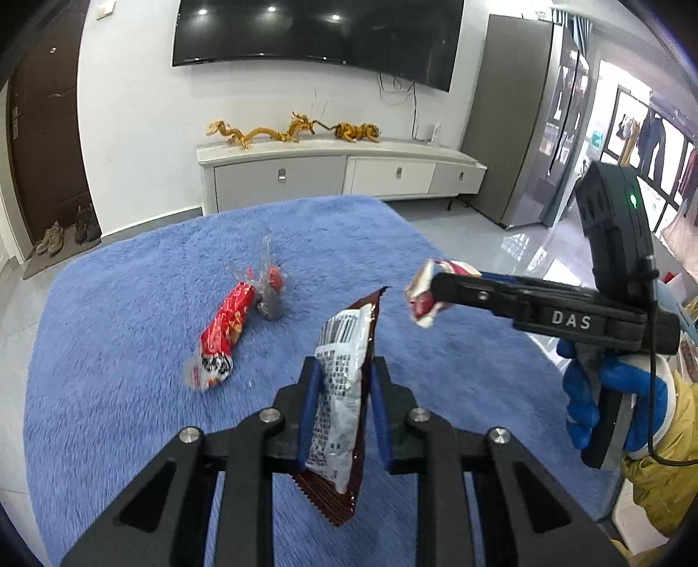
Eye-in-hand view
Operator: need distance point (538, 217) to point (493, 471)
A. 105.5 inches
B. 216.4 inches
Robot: A. 105.5 inches
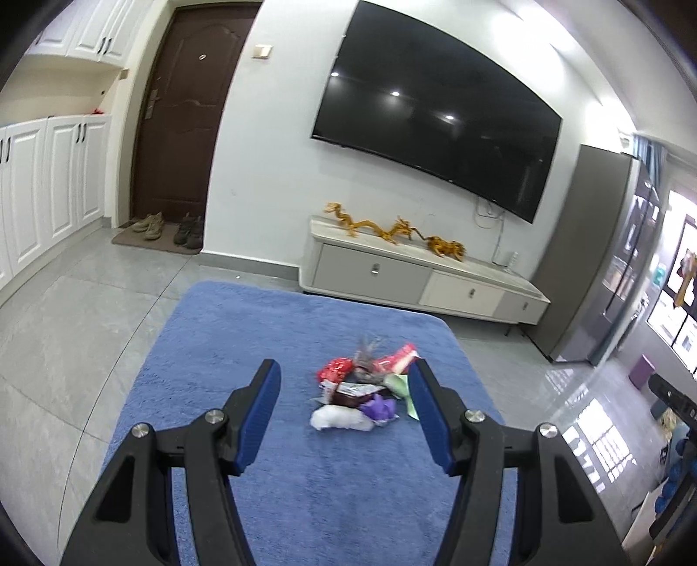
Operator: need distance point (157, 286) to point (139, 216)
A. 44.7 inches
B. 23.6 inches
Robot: A. 44.7 inches
